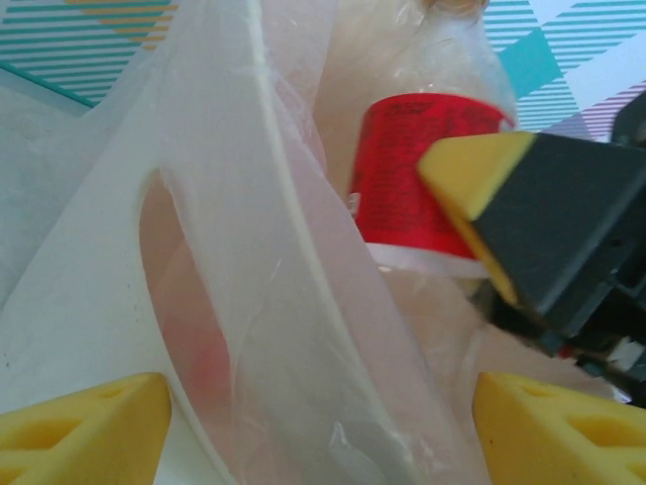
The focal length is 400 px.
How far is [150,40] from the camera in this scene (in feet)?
1.120

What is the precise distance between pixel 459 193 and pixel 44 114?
0.365m

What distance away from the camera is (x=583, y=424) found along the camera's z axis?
6.9 cm

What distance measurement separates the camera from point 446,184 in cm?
13.7

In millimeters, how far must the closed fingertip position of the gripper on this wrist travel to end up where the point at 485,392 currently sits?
37

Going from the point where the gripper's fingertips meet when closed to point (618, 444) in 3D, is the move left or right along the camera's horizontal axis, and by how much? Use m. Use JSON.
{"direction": "right", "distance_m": 0.051}

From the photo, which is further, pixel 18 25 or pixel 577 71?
pixel 577 71

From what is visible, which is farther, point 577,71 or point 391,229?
point 577,71

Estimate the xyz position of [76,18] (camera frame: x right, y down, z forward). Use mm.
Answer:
(-193, -181, 315)

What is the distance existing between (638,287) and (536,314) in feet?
0.101

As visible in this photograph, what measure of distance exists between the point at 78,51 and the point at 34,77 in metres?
0.052

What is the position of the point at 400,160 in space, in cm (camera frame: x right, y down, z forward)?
(3.2, -3.2, 15.4)

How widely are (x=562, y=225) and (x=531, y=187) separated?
0.048 feet

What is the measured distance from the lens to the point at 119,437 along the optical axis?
0.071 meters

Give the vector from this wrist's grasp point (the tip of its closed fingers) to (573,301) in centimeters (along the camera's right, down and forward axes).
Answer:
(7.6, -1.8, 2.5)

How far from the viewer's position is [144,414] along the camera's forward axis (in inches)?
3.18

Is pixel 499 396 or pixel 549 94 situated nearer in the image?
pixel 499 396

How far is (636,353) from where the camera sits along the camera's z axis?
4.93 inches

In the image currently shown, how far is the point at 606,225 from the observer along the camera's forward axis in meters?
0.114

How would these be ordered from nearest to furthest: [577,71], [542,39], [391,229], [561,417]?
[561,417] → [391,229] → [542,39] → [577,71]

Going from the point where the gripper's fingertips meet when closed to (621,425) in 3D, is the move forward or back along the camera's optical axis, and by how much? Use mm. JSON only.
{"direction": "back", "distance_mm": 25}

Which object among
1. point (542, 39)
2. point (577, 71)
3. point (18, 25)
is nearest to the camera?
point (18, 25)

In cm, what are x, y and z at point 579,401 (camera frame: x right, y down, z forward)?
(4.9, 2.9, 7.3)

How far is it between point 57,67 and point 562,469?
43.9cm

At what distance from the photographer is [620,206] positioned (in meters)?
0.113

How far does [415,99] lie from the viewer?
0.513ft

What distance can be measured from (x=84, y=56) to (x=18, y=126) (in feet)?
0.272
